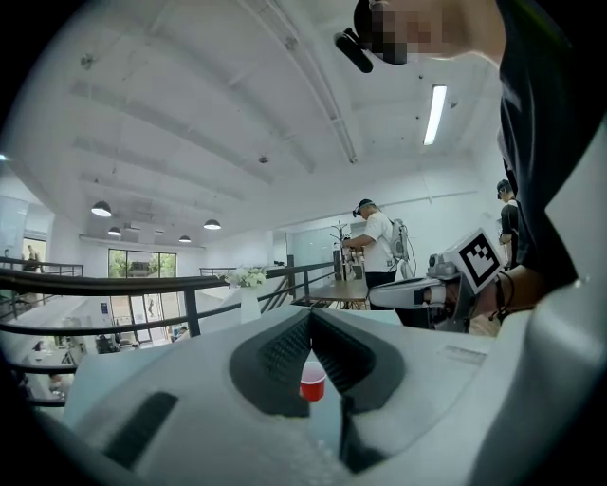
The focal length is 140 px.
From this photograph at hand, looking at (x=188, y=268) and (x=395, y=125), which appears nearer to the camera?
(x=395, y=125)

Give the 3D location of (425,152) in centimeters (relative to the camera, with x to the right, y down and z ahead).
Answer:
(280.9, -212.6, 256.1)

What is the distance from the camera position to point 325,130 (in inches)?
100.85

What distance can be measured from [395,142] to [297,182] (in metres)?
2.863

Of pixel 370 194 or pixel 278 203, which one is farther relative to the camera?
pixel 278 203

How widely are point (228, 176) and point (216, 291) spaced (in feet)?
15.473

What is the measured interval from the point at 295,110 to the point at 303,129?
1.634 feet

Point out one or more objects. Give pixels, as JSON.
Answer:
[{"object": "red cup", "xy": [312, 382]}]

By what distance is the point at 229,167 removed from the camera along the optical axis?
3.474m

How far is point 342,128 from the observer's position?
2.301 metres

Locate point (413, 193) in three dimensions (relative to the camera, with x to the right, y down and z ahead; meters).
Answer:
(2.342, -1.062, 2.729)

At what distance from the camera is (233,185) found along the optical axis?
4.349 meters

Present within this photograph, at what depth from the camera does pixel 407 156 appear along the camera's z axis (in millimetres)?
2790

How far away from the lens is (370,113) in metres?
1.998

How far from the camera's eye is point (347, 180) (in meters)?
3.469

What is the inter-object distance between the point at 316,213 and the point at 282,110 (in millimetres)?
2498

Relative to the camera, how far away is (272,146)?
303.2 centimetres

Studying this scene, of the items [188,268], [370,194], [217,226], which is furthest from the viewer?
[188,268]
